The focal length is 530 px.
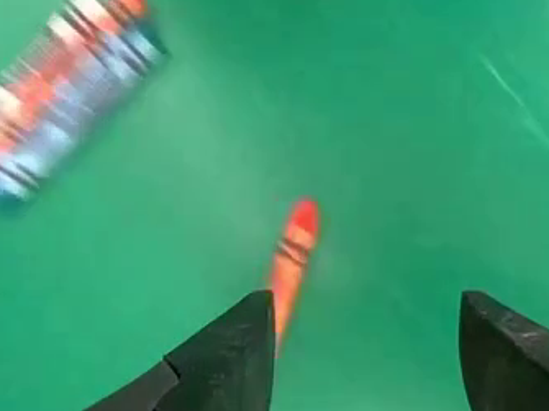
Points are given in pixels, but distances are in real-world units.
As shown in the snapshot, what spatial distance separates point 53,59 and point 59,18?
2.0 centimetres

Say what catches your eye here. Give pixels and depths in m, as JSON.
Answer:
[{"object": "orange crayon", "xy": [290, 259], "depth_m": 0.184}]

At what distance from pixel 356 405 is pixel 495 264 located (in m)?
0.066

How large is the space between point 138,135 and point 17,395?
0.107m

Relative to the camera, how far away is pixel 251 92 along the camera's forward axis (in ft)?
0.645

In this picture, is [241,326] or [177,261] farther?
[177,261]

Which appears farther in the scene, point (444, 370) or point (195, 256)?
point (195, 256)

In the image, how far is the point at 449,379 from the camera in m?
0.167

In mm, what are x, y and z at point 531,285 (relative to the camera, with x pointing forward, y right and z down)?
(164, 83, 26)

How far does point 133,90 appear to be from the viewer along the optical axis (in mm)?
209

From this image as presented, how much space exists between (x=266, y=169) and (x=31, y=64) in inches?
3.98

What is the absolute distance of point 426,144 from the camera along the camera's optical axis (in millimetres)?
178

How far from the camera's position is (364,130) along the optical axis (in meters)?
0.184

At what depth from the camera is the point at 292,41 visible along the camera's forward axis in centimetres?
19.5

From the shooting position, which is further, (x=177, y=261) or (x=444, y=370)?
(x=177, y=261)

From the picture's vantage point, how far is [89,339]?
0.659 feet

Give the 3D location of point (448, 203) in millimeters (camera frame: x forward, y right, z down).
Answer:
(174, 58, -1)

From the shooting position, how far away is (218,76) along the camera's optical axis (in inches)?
7.90
